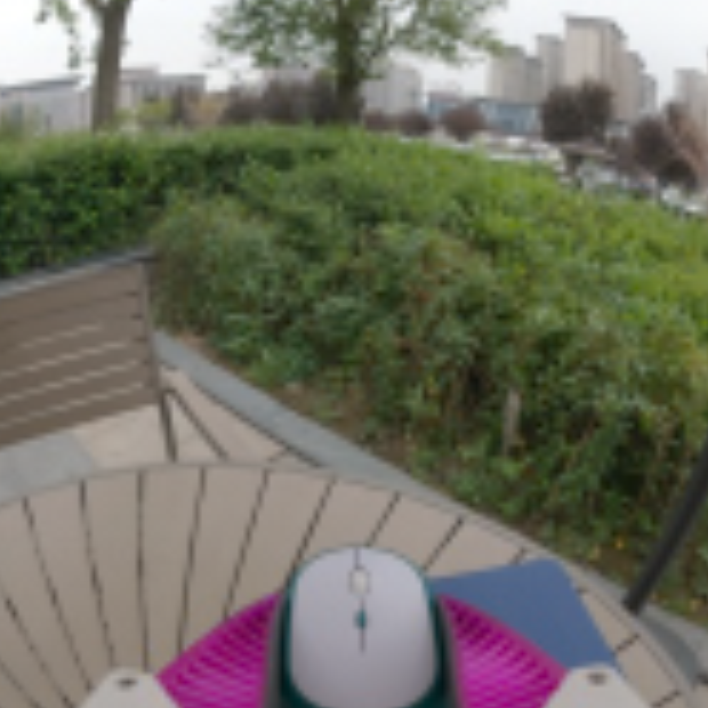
(1) Pick the nearer of the surface at (25, 271) and the surface at (2, 511).
Solution: The surface at (2, 511)
(2) What depth does the camera see the surface at (8, 77) at?
Solution: About 3.34 meters
(3) How much distance separates the camera from the surface at (705, 516)?
Solution: About 1.10 meters
(4) Range to the surface at (533, 413)?
Solution: About 1.49 meters
(5) Guess how far the surface at (362, 402) is from the lens.
Solution: About 1.95 meters
(6) For the log: distance between the surface at (2, 511) and the surface at (573, 379)?
Solution: About 1.40 meters
(7) How far does the camera sit from the surface at (573, 379)?
Solution: About 1.37 meters
(8) Estimate, in the real 3D scene, the distance from the surface at (533, 413) to the surface at (705, 516).
Solution: About 0.64 meters
